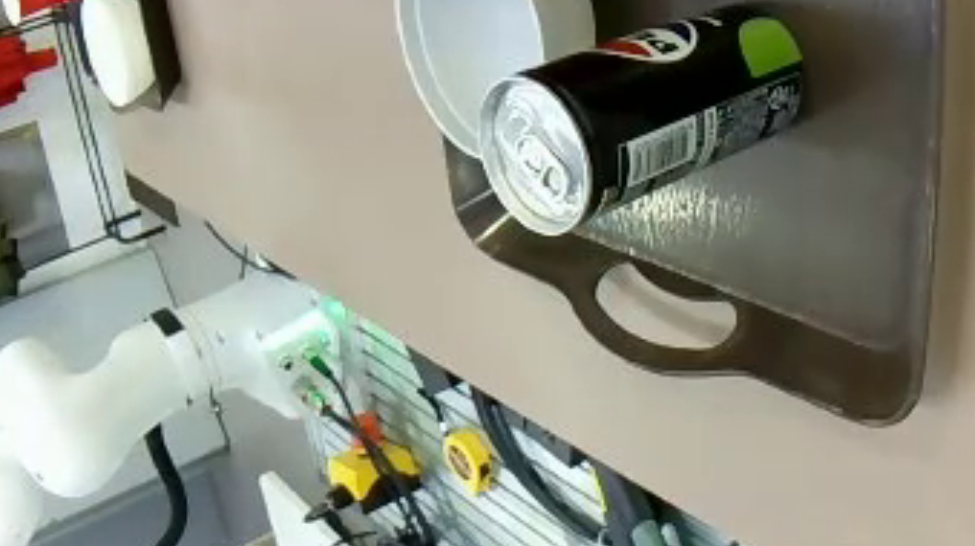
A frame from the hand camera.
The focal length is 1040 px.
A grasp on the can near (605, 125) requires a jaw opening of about 4.9 cm.
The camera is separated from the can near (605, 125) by 31.0 cm.
